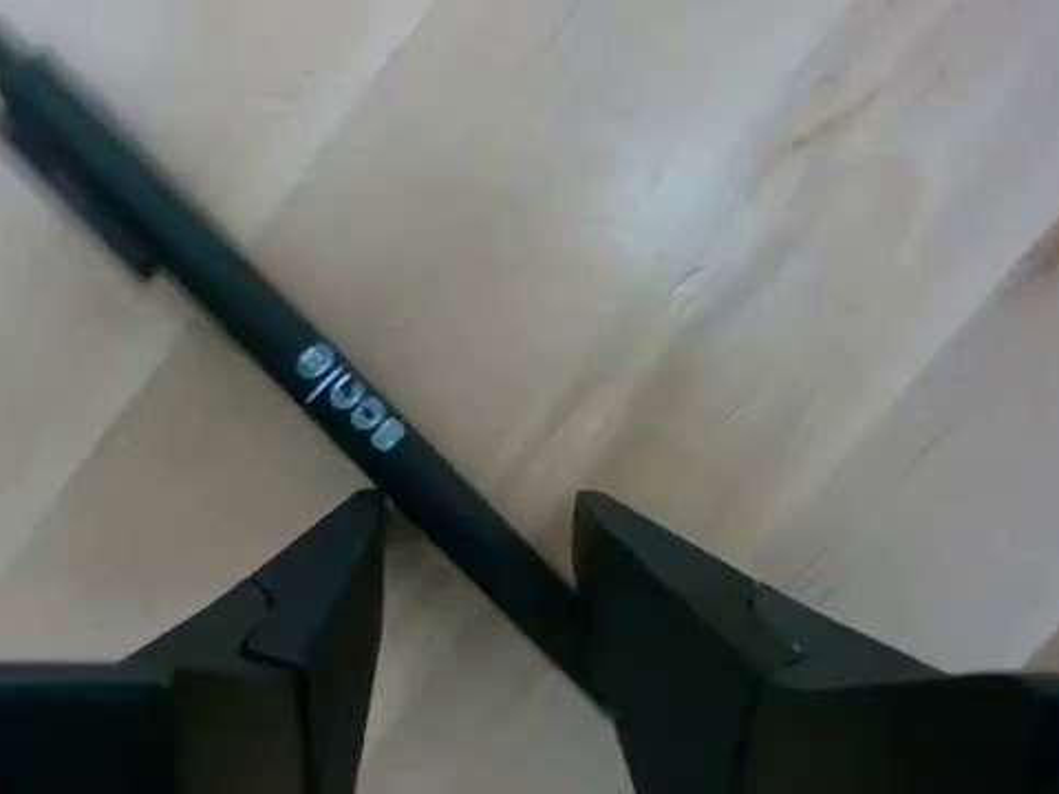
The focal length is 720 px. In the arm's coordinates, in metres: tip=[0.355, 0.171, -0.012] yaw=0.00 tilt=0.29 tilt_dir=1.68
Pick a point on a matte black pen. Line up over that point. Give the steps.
Matte black pen: pixel (268, 351)
Going straight down, the gripper lands at: (492, 528)
Offset right in the picture ≈ -0.031 m
Offset up in the picture ≈ 0.027 m
Picture right, in the arm's axes = (cos(yaw), sin(yaw)) = (cos(0.00), sin(0.00)) = (1.000, 0.000)
Picture up, in the arm's axes = (-sin(yaw), cos(yaw)) = (0.000, 1.000)
Move = offset right * picture right + offset up * picture up = -0.031 * (1.000, 0.000) + 0.027 * (0.000, 1.000) = (-0.031, 0.027) m
Target = tip + move = (0.355, 0.171) + (-0.031, 0.027) = (0.324, 0.198) m
Distance to move = sqrt((-0.031)^2 + 0.027^2) = 0.041 m
Lined up already (within 0.02 m)? 0.041 >= 0.02, so no
